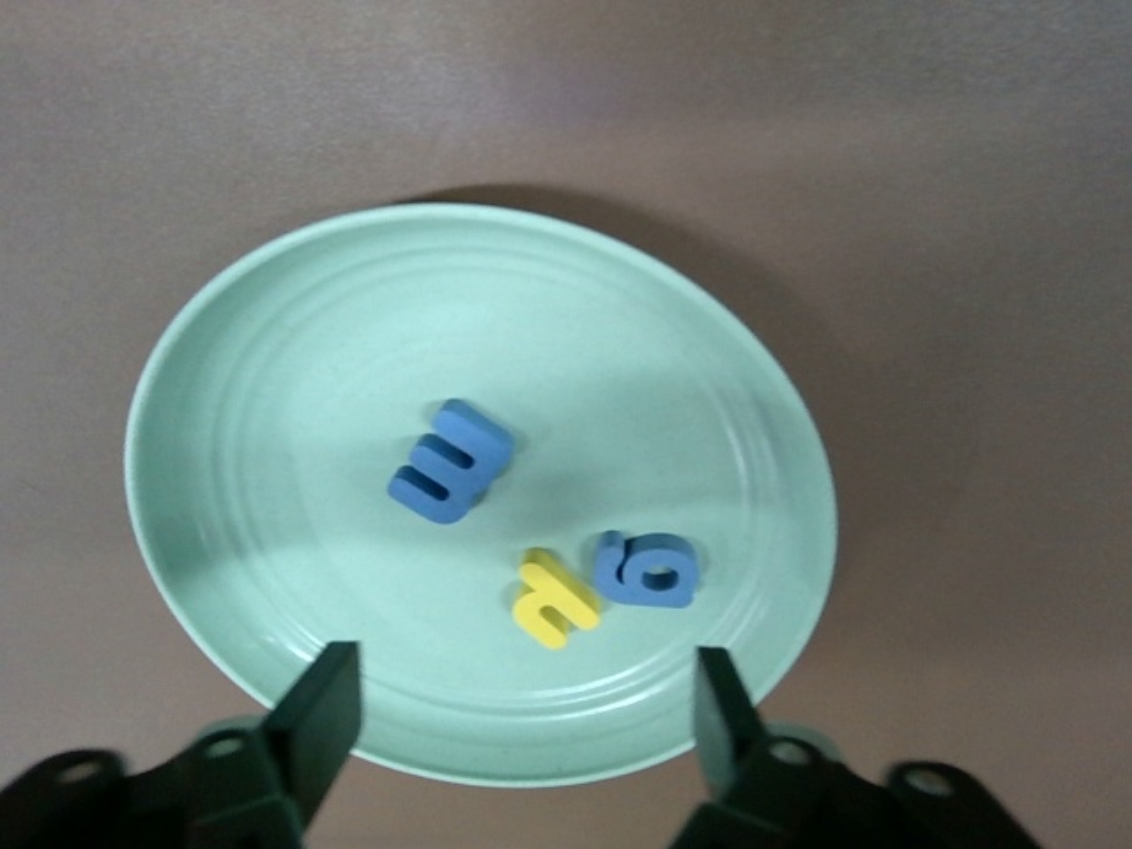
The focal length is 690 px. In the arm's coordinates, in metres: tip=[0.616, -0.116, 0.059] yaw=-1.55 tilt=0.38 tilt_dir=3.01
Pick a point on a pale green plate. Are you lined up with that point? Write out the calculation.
Pale green plate: pixel (267, 319)
Where the gripper would land: (549, 545)
Gap right in the image ≈ -0.070 m
Gap up in the image ≈ 0.076 m
Image right, in the arm's axes = (cos(yaw), sin(yaw)) = (cos(-1.55), sin(-1.55)) = (0.021, -1.000)
Image up, in the arm's axes = (-sin(yaw), cos(yaw)) = (1.000, 0.021)
Move = gap right × image right + gap up × image up = -0.070 × (0.021, -1.000) + 0.076 × (1.000, 0.021) = (0.075, 0.072) m
Target = tip + move = (0.616, -0.116) + (0.075, 0.072) = (0.691, -0.044) m
Distance to move = √(0.075² + 0.072²) = 0.104 m
Lined up (within 0.02 m)? 0.104 ≥ 0.02, so no
